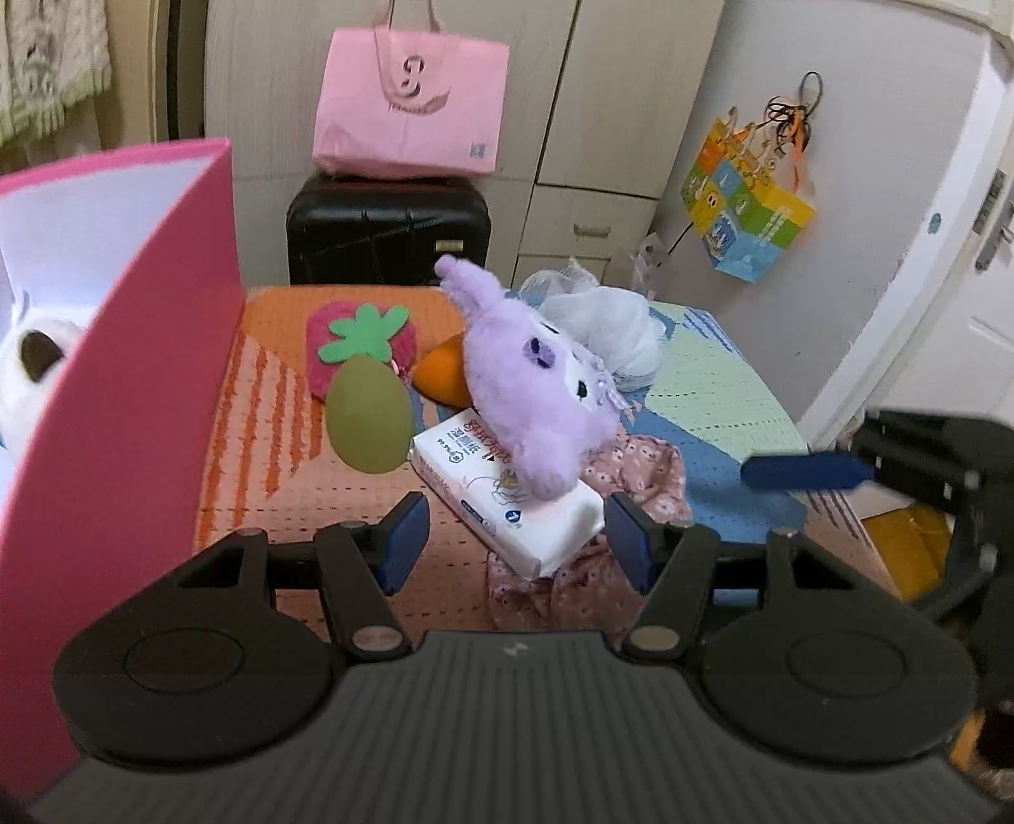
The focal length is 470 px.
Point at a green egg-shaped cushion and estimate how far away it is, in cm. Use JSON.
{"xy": [367, 407], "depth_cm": 18.9}
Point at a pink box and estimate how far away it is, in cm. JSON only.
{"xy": [121, 241], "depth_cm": 20.2}
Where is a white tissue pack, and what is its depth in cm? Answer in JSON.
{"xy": [455, 456], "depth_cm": 19.6}
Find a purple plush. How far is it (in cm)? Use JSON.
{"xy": [547, 399], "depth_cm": 16.5}
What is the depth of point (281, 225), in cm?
86.1
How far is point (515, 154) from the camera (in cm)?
91.5
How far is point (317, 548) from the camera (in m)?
0.09
